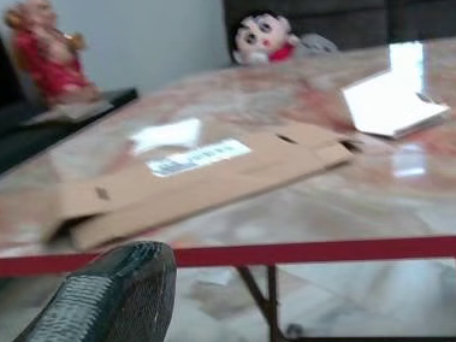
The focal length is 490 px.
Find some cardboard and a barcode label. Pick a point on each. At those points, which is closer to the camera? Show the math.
Cardboard: at (158, 192), depth ≈ 44.7 cm
Barcode label: at (224, 149), depth ≈ 53.4 cm
Comparison: 44.7 < 53.4
Closer to the camera: cardboard
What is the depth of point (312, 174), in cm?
45.1
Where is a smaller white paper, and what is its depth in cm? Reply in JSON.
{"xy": [385, 104], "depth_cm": 56.0}
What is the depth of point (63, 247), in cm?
39.9
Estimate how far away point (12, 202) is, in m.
0.532
